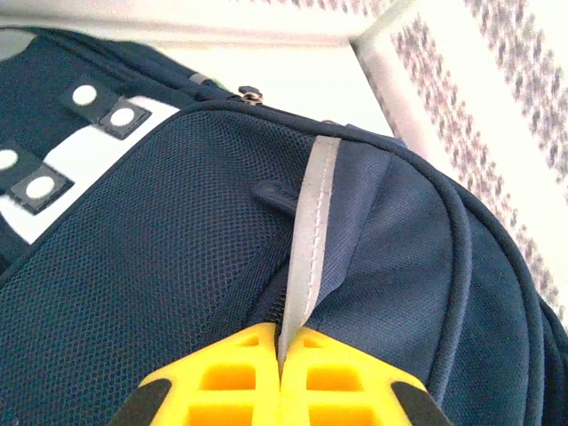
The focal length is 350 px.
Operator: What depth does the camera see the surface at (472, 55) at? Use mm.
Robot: It's 579 mm away.
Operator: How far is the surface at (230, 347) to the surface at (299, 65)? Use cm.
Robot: They're about 54.0 cm apart.
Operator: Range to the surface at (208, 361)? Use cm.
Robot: Roughly 7.1 cm.
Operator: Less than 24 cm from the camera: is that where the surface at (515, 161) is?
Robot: nope
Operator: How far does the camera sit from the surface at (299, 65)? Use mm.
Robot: It's roughly 544 mm from the lens.
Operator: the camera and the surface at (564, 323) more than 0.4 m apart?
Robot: yep
